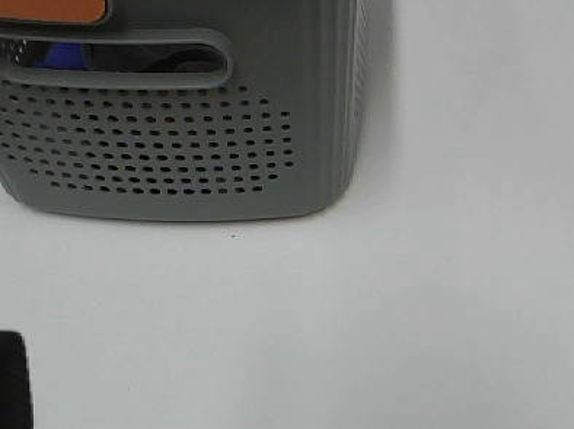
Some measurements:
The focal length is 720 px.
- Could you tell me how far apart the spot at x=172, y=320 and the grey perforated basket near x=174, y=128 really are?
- about 107 millimeters
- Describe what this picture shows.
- A grey plastic basket with rows of small holes and a slot-shaped handle opening sits on a plain white surface, with something orange at the upper left and a black shape at the lower left edge.
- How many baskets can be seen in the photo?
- There is one basket in the photo.
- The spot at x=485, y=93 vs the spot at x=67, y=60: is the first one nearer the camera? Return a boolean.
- false
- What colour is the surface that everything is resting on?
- The surface is white.
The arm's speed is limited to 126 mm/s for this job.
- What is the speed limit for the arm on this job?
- The arm's speed limit is 126 mm/s.
